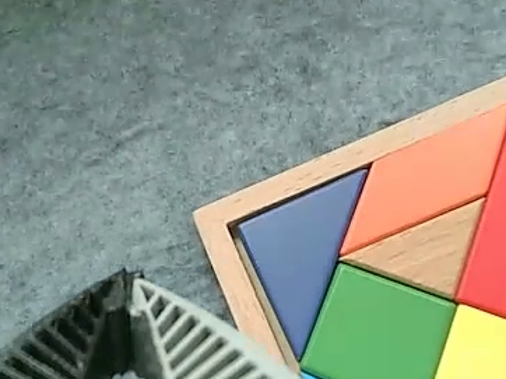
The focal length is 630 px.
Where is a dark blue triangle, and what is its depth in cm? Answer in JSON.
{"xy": [292, 242], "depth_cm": 20.4}
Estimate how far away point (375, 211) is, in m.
0.201
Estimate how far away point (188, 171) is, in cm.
23.6
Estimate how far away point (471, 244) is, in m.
0.190
